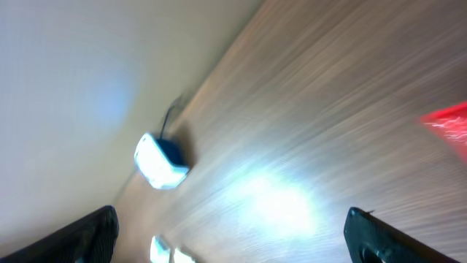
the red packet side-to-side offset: right: 0.21 metres
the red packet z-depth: 0.23 metres
